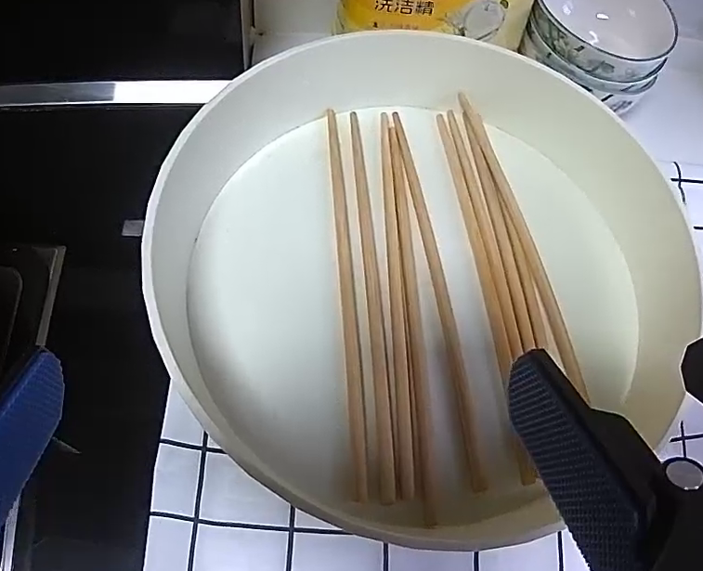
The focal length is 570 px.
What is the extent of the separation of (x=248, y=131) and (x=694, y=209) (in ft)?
1.104

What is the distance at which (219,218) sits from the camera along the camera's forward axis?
31.5cm

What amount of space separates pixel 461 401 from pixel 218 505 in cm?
13.0

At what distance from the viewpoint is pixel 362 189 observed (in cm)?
33.2

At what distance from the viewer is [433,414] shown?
0.279 metres

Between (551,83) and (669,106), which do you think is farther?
(669,106)

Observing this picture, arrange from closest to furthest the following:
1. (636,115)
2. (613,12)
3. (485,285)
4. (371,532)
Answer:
(371,532), (485,285), (613,12), (636,115)

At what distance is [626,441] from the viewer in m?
0.086

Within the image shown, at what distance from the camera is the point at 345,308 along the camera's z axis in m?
0.298

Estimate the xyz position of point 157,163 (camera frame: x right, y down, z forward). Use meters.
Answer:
(-0.130, -0.080, 0.360)

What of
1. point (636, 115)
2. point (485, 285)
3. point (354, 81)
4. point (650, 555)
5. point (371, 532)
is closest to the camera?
point (650, 555)

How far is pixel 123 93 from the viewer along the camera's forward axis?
37.9 cm

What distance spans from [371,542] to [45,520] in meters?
0.165

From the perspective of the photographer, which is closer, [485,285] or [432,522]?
[432,522]

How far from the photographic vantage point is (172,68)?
1.220ft

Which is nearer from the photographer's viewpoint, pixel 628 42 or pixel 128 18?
pixel 128 18

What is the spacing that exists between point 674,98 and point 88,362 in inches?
20.66

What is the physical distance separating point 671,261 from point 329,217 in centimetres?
20.2

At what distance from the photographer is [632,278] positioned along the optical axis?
0.326 metres

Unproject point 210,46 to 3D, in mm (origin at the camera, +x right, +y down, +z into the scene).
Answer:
(-96, -163, 359)

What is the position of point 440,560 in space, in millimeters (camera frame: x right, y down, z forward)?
(48, 141, 265)

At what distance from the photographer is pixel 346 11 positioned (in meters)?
0.344

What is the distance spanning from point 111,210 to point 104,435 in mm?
147
